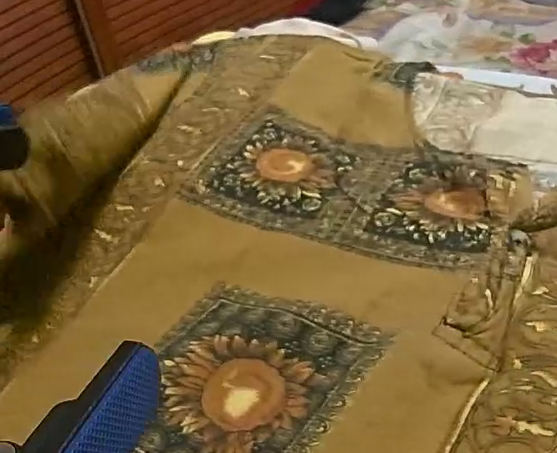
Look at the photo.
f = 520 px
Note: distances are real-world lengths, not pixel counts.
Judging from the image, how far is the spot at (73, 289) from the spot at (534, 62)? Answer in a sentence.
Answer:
The straight-line distance between the spot at (73, 289) and the spot at (534, 62) is 1021 mm.
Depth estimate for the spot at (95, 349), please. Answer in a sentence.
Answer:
Seen from the camera, the spot at (95, 349) lies at a depth of 228 mm.
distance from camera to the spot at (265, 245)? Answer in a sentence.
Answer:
The distance from the camera to the spot at (265, 245) is 246 mm.
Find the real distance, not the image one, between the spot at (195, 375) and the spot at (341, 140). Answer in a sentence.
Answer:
The spot at (341, 140) lies at a distance from the spot at (195, 375) of about 170 mm.
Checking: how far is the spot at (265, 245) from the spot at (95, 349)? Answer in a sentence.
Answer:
The spot at (265, 245) and the spot at (95, 349) sit about 96 mm from each other.
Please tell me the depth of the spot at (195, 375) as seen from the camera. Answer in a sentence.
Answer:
Judging by eye, the spot at (195, 375) is 201 mm from the camera.
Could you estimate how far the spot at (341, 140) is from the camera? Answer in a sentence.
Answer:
The distance from the camera to the spot at (341, 140) is 307 mm.
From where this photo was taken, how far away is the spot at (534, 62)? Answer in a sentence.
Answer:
From where the picture was taken, the spot at (534, 62) is about 954 mm away.
